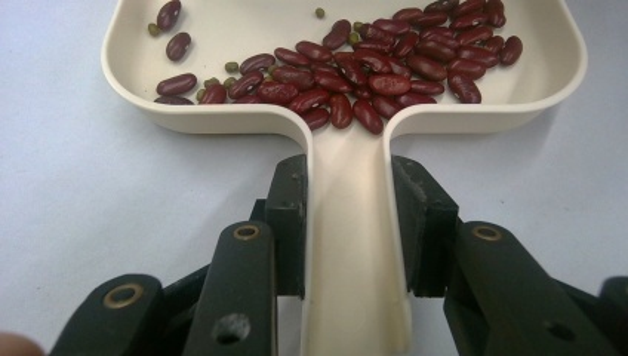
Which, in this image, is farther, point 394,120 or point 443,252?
point 394,120

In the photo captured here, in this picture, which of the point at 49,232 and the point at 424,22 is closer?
the point at 49,232

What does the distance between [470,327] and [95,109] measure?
0.148 metres

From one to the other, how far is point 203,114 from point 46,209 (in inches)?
2.85

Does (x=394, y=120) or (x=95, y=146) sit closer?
(x=394, y=120)

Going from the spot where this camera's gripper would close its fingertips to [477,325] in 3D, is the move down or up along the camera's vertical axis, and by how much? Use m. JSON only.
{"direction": "down", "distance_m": 0.022}

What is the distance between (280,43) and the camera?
13.5 cm

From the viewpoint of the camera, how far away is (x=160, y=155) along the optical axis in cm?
12.2

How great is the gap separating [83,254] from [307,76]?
0.099 meters

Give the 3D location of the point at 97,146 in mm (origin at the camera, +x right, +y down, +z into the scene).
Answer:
(-84, -12, 123)

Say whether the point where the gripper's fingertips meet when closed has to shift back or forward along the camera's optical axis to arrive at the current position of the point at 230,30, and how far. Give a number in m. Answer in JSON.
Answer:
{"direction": "forward", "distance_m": 0.026}

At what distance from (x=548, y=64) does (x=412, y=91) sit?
0.050 meters

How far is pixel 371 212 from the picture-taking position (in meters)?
0.095

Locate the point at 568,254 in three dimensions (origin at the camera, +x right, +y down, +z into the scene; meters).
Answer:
(0.089, 0.027, 0.112)

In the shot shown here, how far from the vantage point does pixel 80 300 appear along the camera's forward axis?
10.4 cm

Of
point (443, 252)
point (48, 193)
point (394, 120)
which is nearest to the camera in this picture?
point (443, 252)

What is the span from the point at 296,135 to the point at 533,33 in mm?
105

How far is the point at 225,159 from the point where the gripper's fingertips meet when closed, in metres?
0.046

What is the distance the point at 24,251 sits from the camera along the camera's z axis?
10.9cm

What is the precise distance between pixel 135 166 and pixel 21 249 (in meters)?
0.045

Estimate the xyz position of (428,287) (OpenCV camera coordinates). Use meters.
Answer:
(0.026, 0.025, 0.073)

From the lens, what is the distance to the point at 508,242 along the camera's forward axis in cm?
6.5

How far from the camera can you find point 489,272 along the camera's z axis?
2.25 inches

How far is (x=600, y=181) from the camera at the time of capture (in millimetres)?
122

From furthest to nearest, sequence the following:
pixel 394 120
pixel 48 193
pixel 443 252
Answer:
1. pixel 48 193
2. pixel 394 120
3. pixel 443 252

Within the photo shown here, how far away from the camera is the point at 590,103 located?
13.4cm

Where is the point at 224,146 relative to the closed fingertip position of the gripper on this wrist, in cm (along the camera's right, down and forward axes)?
(-4.4, -2.0, 1.1)
